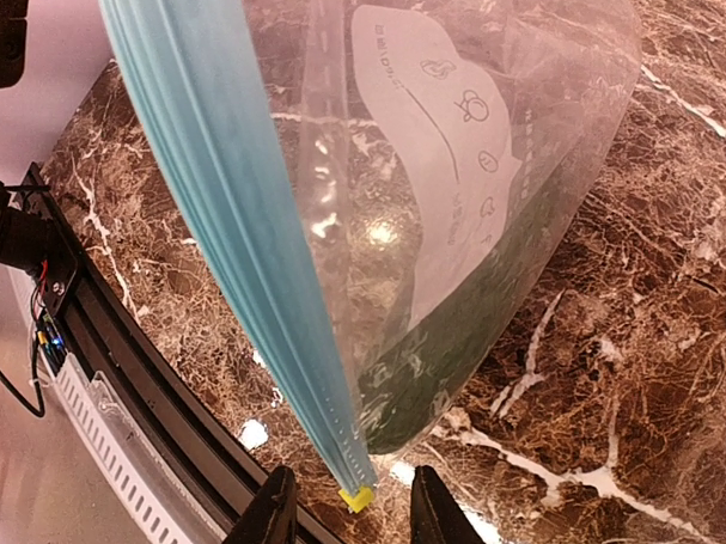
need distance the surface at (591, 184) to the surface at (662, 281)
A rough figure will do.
7 cm.

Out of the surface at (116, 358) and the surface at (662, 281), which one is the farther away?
The surface at (116, 358).

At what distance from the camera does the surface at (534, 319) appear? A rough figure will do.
20 cm.

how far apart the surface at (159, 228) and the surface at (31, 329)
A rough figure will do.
23 cm.

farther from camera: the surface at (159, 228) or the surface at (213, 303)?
The surface at (159, 228).

